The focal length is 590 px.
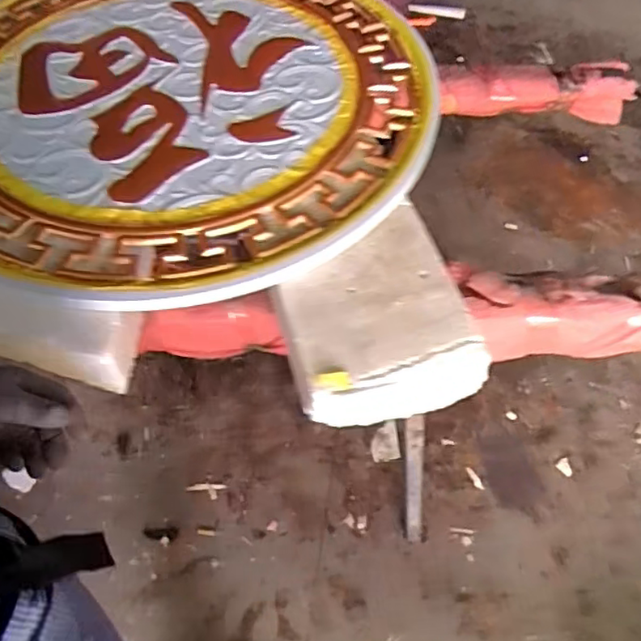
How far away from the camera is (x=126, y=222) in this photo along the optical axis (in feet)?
2.339

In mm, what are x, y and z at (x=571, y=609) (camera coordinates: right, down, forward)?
(519, 599, 1321)

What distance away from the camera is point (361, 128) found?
83.4 centimetres

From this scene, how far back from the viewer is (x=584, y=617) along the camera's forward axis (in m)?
1.317

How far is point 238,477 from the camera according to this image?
55.91 inches

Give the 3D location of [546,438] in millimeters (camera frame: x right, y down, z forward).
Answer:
(552, 286, 1523)

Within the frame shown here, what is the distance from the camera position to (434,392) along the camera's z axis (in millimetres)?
679

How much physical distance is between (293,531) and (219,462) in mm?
234

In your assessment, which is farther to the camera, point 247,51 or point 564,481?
point 564,481

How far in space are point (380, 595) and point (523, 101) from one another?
41.08 inches

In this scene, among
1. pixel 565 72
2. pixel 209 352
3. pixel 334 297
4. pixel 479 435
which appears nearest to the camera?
pixel 334 297

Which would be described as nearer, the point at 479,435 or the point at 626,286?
the point at 626,286

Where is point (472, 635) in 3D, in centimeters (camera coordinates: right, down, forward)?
(30.5, 63.9, 128.1)

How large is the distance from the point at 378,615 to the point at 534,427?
593 mm

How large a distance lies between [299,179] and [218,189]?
0.355 feet

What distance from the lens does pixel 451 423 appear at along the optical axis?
1.493m

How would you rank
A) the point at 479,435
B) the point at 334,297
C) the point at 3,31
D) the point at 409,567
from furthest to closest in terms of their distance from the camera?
1. the point at 479,435
2. the point at 409,567
3. the point at 3,31
4. the point at 334,297

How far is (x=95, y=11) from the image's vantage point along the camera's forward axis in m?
0.977

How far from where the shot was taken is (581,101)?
44.95 inches

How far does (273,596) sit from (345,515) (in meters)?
0.231

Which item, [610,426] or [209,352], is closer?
[209,352]

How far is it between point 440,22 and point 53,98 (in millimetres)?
2139

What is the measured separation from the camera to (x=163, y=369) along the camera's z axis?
1.550m
